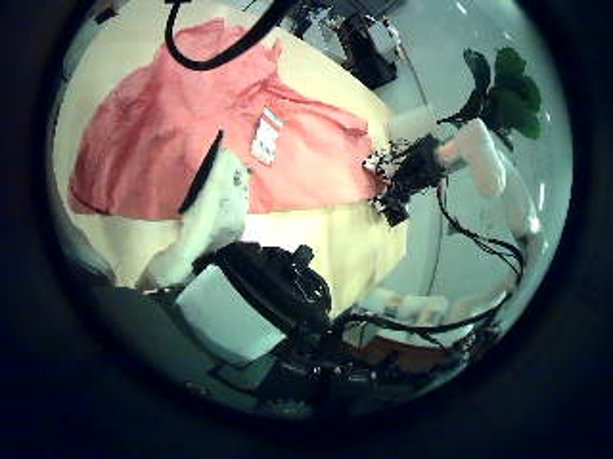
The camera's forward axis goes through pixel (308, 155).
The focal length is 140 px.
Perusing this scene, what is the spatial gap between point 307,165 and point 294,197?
6.6 cm

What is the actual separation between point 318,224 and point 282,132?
19.1 centimetres

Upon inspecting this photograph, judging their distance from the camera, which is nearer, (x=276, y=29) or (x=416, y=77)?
(x=276, y=29)

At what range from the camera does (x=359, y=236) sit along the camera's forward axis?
1.132 ft

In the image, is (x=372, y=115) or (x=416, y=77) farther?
(x=416, y=77)

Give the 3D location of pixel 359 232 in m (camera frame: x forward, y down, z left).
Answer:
(0.348, 0.208, -0.135)

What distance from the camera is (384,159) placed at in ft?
1.243

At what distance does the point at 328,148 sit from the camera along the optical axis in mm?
308

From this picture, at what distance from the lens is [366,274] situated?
0.347 metres

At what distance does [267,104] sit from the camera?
0.720 ft

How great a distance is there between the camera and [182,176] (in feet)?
0.409

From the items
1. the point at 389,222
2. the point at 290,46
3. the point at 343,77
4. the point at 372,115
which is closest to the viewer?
the point at 290,46

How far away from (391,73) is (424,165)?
1269 millimetres

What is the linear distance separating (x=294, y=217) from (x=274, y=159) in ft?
0.359

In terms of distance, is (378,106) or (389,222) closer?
(389,222)

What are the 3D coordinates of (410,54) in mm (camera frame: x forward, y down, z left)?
(1022, -975, -988)

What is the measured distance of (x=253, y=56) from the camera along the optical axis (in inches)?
8.02

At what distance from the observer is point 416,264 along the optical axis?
0.800 metres

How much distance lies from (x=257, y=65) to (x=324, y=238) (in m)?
0.345

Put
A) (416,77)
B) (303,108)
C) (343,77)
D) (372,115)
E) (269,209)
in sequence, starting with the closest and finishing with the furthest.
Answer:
(269,209), (303,108), (343,77), (372,115), (416,77)

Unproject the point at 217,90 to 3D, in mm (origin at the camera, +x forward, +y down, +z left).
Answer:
(168, -88, 126)

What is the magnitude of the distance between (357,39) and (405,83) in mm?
661

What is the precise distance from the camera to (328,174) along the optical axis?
298mm
